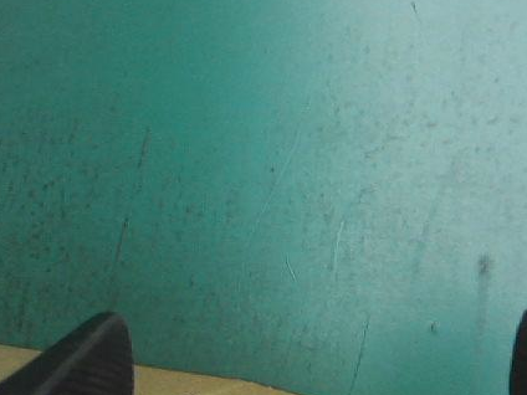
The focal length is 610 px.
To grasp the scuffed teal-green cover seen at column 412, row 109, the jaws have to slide right.
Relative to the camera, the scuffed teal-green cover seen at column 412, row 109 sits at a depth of 32 cm.
